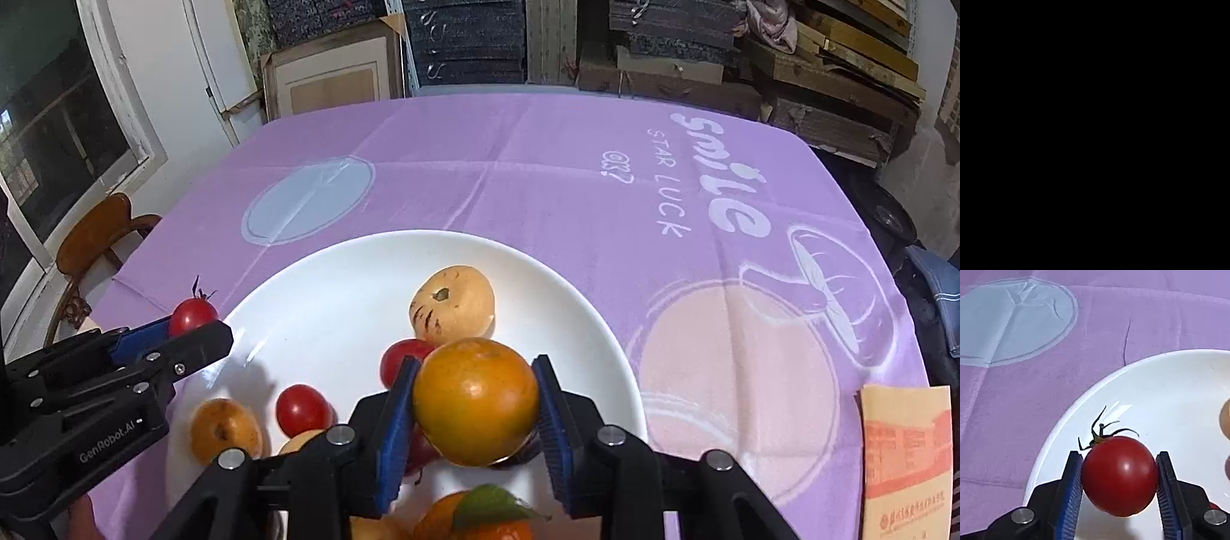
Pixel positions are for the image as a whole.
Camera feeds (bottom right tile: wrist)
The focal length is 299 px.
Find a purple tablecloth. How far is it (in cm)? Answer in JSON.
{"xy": [972, 403], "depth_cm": 21.6}
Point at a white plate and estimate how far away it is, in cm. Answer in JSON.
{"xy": [1167, 389], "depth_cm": 21.0}
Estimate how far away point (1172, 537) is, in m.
0.07
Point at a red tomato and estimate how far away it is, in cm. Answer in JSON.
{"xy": [1119, 475], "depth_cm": 10.0}
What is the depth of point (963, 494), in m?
0.17
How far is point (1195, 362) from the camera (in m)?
0.22
